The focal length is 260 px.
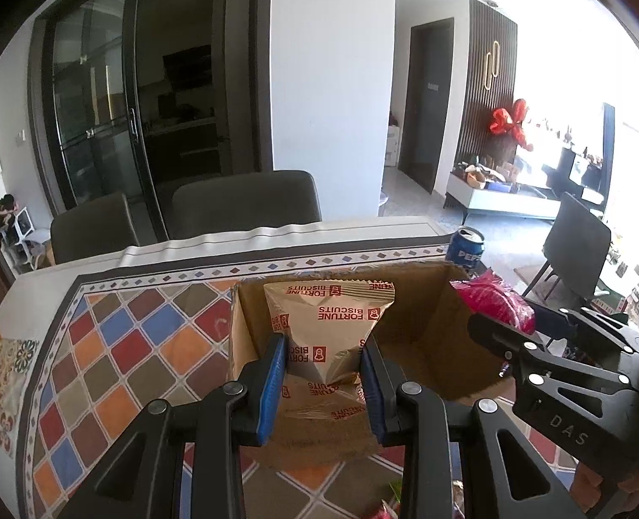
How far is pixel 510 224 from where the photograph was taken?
7.297 feet

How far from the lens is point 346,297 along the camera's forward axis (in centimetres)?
12.0

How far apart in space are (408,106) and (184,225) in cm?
326.6

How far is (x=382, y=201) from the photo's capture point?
1845 mm

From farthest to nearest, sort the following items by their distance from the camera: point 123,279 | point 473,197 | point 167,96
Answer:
1. point 167,96
2. point 473,197
3. point 123,279

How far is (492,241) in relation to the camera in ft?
6.297

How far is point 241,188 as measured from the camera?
0.578 meters

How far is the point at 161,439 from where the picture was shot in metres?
0.048

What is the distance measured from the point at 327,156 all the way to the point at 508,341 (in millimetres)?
1265

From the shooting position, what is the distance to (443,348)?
0.910ft

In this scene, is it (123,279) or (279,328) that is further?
(123,279)

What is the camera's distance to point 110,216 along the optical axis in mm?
569

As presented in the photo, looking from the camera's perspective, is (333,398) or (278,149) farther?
(278,149)

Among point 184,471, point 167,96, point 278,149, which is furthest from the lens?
point 167,96

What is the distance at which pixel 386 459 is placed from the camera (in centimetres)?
21.2

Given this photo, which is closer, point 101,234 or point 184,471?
point 184,471

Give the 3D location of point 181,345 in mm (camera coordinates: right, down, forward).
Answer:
(-204, 123, 328)

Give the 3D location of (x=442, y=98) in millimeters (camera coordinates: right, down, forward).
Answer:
(1369, -1837, 2269)

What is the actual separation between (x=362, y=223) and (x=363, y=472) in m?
0.514

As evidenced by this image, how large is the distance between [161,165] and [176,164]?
0.217 meters

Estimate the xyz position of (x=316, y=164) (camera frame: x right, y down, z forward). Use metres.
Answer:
(-0.015, -0.481, 1.253)

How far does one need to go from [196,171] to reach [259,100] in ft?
7.401

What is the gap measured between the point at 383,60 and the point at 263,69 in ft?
1.853
